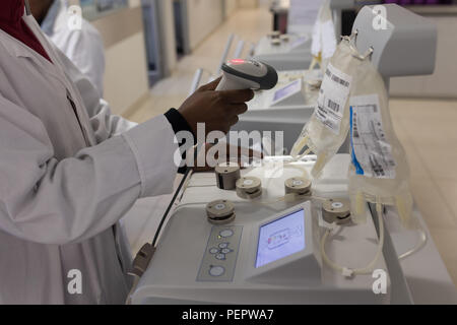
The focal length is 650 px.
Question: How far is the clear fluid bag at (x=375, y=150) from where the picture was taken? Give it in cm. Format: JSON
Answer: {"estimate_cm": 91.0}

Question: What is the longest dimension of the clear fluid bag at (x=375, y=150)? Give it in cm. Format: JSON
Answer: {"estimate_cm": 23.8}

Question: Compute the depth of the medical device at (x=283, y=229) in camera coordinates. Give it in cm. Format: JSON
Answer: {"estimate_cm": 94.8}

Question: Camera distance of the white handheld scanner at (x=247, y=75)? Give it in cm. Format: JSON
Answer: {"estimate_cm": 99.2}

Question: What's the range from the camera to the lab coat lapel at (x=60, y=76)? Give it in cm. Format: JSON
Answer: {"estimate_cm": 107.7}

